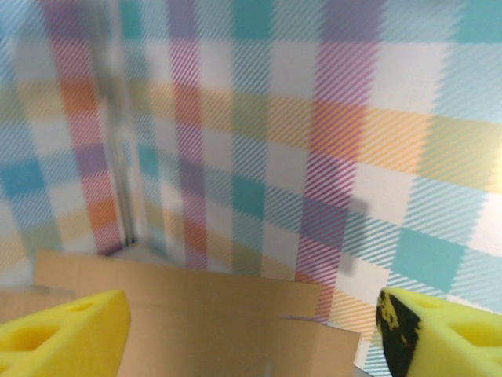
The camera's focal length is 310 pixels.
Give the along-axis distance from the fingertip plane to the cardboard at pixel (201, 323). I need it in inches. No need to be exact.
About 6 in.

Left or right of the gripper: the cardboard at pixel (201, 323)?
I'd say left.

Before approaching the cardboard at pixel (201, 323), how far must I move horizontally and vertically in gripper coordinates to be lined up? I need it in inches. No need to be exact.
You'd move 2 in to the left and 7 in down.

